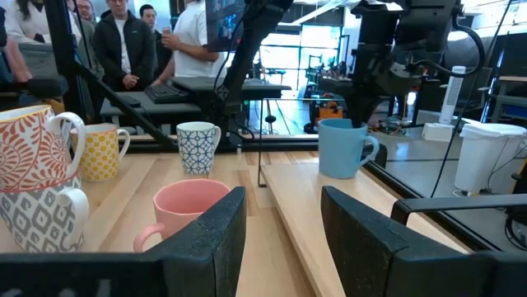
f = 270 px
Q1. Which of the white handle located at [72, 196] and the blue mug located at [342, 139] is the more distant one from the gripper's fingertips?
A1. the blue mug

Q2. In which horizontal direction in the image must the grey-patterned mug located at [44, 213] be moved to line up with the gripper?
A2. right

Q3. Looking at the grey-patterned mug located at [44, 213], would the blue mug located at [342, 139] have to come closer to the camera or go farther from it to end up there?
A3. closer

